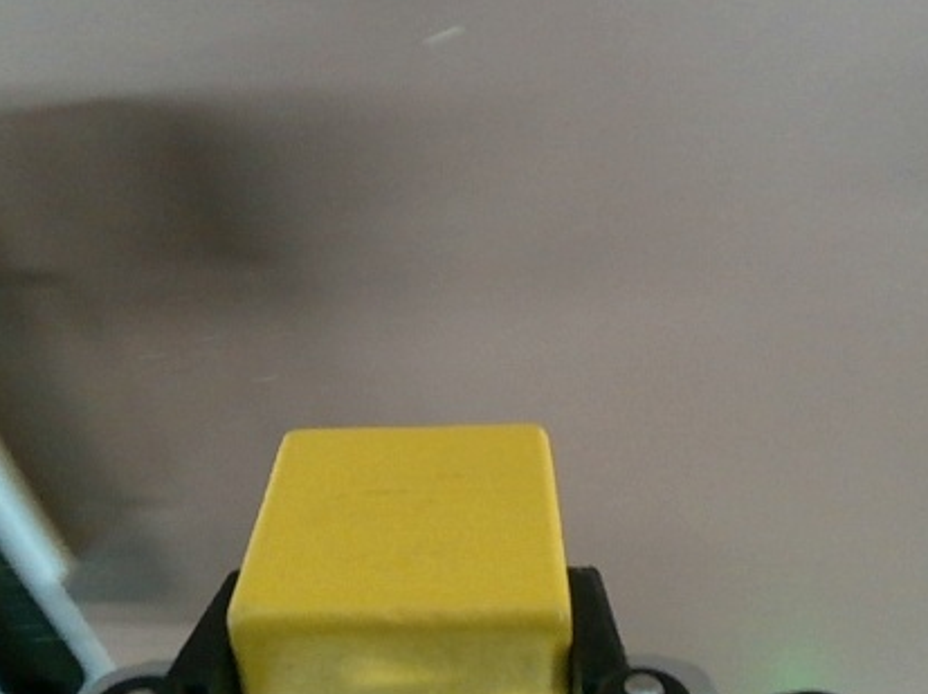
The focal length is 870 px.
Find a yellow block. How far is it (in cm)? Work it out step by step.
Location: (403, 596)
Edge pixels: (230, 625), (569, 625)
Apparent span = 569 − 230 = 339 px
Actual span ≈ 5.1 cm
Distance from the camera = focal length × actual span ÷ apparent span = 870 × 5.1 ÷ 339 = 13.1 cm
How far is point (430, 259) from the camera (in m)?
0.419
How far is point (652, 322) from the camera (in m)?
0.421
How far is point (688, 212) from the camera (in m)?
0.385
